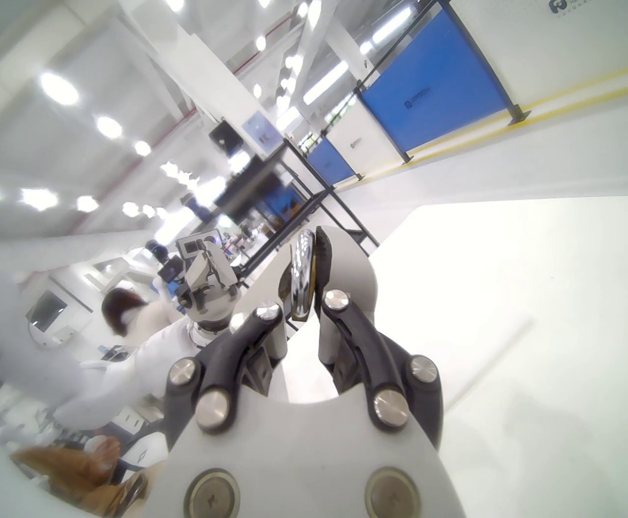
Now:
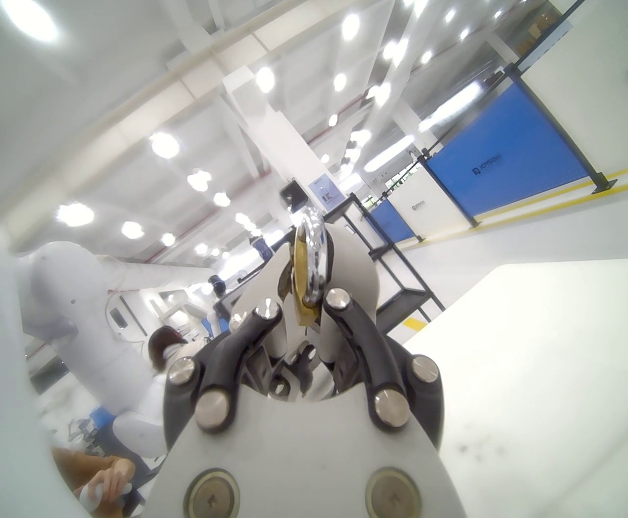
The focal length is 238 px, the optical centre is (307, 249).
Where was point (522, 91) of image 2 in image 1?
[450, 18]
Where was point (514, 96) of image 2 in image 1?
[443, 24]
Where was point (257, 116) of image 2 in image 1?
[168, 41]
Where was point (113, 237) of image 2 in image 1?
[19, 211]
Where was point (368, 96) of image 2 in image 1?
[298, 14]
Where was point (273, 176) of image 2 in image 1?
[200, 116]
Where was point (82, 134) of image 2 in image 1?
out of view
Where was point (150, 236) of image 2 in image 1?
[64, 203]
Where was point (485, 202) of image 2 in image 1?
[416, 137]
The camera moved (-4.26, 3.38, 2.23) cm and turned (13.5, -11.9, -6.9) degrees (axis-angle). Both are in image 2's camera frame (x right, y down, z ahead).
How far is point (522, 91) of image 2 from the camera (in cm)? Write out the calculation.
Same point in image 1: (450, 18)
Lens distortion: too large to triangulate
Depth by eye: about 162.9 cm
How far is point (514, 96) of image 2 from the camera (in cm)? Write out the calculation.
Same point in image 1: (443, 24)
Lens distortion: too large to triangulate
Depth by eye: about 169.6 cm
